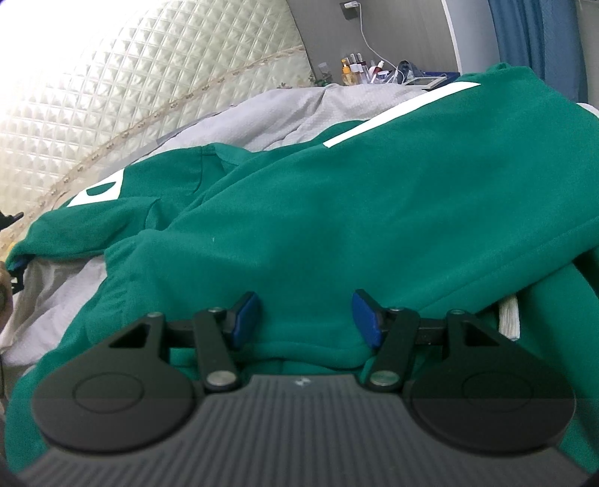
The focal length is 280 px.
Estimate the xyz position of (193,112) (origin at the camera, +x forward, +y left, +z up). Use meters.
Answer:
(0.745, 0.338, 0.373)

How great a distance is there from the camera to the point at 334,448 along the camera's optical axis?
0.038 metres

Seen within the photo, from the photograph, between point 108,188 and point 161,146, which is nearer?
point 108,188

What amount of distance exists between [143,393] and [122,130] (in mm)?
833

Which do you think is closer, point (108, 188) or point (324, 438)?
point (324, 438)

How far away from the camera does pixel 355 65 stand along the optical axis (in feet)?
3.261

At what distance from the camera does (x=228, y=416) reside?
0.045m

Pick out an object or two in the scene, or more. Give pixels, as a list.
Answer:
- large green garment (337, 209)
- blue curtain (542, 38)

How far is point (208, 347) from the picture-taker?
6.8 centimetres

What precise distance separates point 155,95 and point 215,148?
1.530 feet

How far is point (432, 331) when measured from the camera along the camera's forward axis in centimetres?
8.1

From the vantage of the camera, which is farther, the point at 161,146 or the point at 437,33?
the point at 437,33

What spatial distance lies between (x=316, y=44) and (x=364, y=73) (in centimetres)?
24.0

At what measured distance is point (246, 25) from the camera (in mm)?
730

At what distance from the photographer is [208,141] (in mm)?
476

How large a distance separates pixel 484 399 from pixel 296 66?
3.560ft

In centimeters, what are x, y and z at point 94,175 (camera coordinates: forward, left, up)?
(61.9, 60.3, 17.1)

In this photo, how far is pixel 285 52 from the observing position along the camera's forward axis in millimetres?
850
